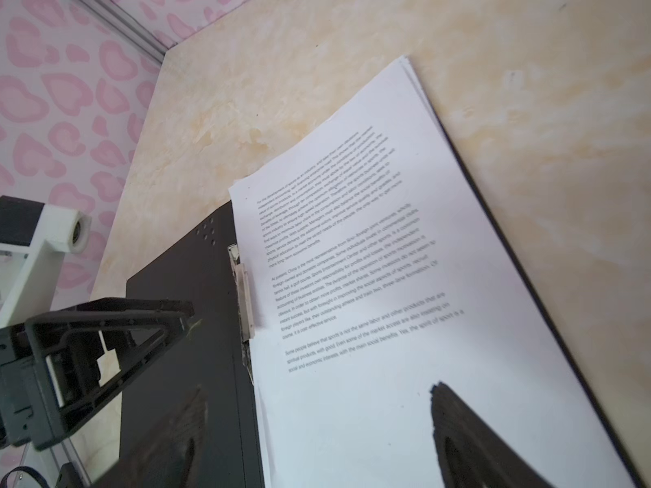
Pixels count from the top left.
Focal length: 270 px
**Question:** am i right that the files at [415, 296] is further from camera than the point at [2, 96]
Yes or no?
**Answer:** no

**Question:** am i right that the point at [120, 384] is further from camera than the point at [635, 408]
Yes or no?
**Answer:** yes

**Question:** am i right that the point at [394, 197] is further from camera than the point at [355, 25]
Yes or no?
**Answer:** no

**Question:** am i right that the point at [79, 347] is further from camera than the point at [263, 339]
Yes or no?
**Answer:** no

